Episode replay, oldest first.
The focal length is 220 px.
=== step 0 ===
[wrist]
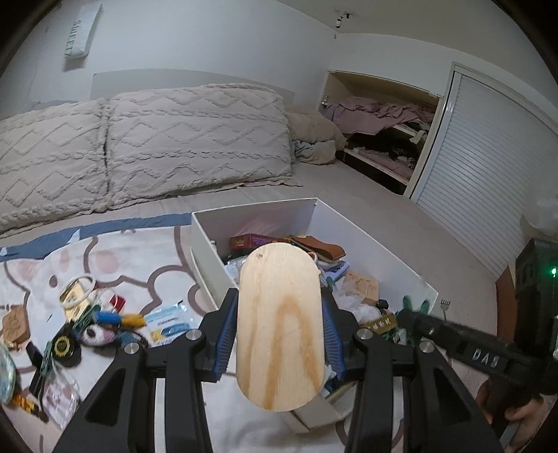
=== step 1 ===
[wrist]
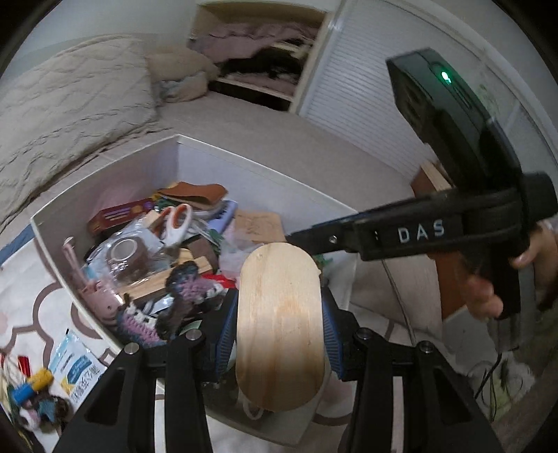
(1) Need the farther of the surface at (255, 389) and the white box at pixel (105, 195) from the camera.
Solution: white box at pixel (105, 195)
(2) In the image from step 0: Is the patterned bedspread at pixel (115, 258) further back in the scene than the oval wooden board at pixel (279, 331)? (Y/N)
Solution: Y
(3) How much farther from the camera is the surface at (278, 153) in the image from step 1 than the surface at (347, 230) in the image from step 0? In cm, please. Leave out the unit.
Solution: 20.8
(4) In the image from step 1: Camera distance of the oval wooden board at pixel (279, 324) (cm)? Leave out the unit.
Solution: 9.4
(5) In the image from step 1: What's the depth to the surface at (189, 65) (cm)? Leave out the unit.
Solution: 68.3
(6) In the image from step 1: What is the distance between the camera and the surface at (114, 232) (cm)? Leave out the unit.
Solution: 20.2
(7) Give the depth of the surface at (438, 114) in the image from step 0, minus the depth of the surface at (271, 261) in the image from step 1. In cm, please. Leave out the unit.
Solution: 55.8
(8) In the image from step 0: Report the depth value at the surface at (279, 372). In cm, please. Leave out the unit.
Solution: 8.2
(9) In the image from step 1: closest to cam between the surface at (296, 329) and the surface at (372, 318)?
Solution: surface at (296, 329)
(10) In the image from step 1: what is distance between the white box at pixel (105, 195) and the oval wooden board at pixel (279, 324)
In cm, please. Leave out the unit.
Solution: 27.0
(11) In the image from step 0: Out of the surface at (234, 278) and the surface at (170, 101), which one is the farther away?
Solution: surface at (170, 101)
